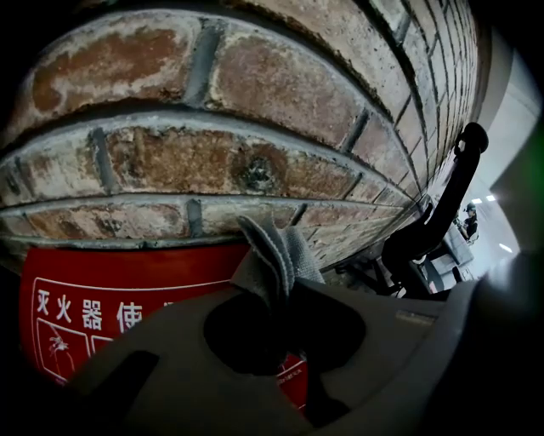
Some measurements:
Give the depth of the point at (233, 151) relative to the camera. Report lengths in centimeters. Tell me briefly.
7.6 cm.
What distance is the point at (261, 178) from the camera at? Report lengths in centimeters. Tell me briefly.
Around 10.1 cm.
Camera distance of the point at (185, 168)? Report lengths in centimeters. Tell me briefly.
Close to 7.2 cm.
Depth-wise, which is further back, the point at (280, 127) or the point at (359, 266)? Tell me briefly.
Looks like the point at (359, 266).
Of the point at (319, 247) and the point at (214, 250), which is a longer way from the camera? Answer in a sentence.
That's the point at (319, 247).
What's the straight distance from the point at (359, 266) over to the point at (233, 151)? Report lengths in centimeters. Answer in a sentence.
I'd say 122.1 cm.
